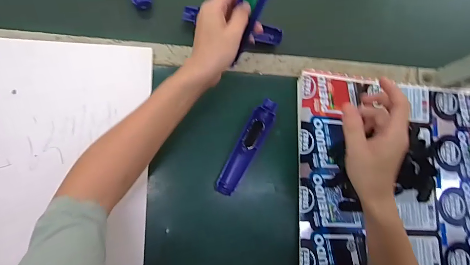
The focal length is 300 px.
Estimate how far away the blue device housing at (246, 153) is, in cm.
48.7
